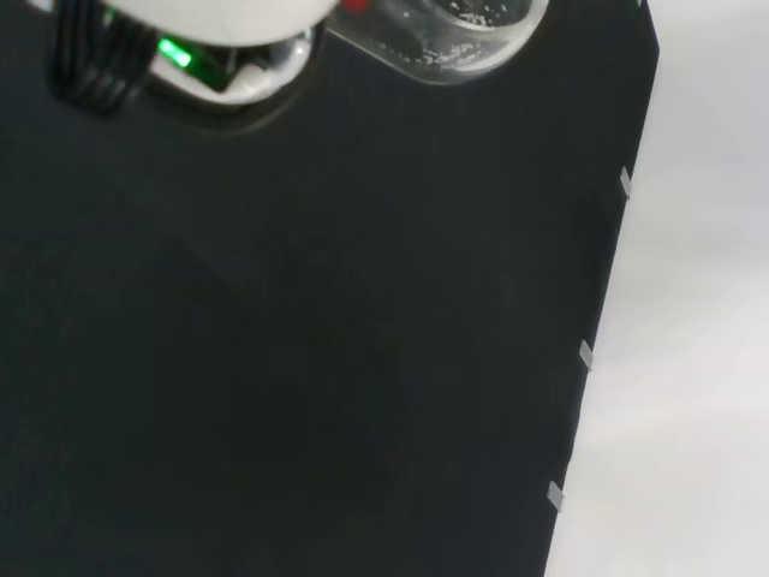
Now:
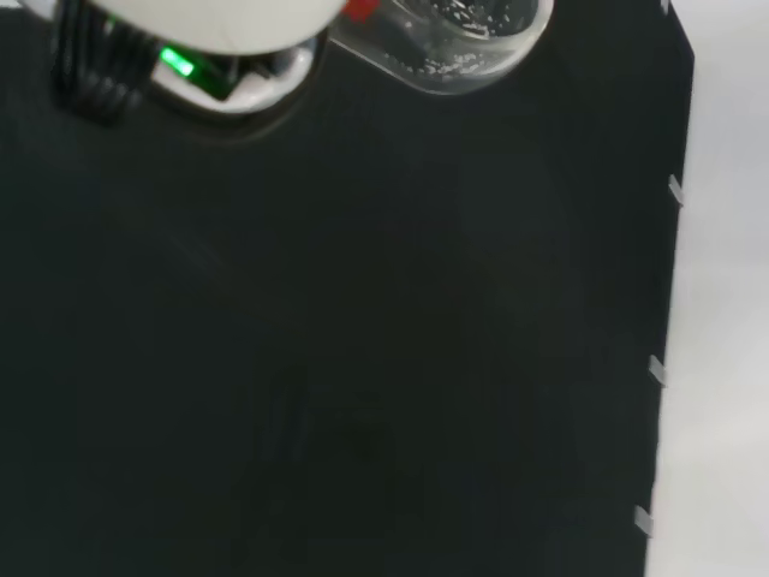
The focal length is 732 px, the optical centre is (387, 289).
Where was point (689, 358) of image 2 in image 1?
[615, 347]
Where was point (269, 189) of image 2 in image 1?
[245, 140]
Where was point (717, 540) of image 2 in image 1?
[620, 520]
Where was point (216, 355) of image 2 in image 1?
[175, 306]
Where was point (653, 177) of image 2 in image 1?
[606, 167]
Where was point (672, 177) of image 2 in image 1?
[623, 169]
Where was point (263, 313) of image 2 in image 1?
[226, 267]
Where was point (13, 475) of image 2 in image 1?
out of view
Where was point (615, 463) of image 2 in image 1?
[536, 440]
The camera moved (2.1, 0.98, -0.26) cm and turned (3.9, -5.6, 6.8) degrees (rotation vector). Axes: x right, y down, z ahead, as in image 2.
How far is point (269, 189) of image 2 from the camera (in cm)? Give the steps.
Same point in image 1: (245, 140)
Lens distortion: small
Without the rotation = (245, 140) rotated by (-3.9, 5.6, -6.8) degrees = (306, 206)
Shift in x = 306 - 269 = 37 px
Pixels from centre = 306 - 387 = -81 px
Depth = (focal length * move right - pixels from centre * move ahead) / shift = (732 * 2.1 - (-81) * (-0.26)) / 37 = (1537.2 - 21.06) / 37 = 1516.14 / 37 = 41.0 cm
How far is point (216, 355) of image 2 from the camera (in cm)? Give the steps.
Same point in image 1: (175, 306)
Lens distortion: small
Without the rotation = (175, 306) rotated by (-3.9, 5.6, -6.8) degrees = (256, 375)
Shift in x = 256 - 216 = 40 px
Pixels from centre = 256 - 387 = -131 px
Depth = (focal length * move right - pixels from centre * move ahead) / shift = (732 * 2.1 - (-131) * (-0.26)) / 40 = (1537.2 - 34.06) / 40 = 1503.14 / 40 = 37.6 cm
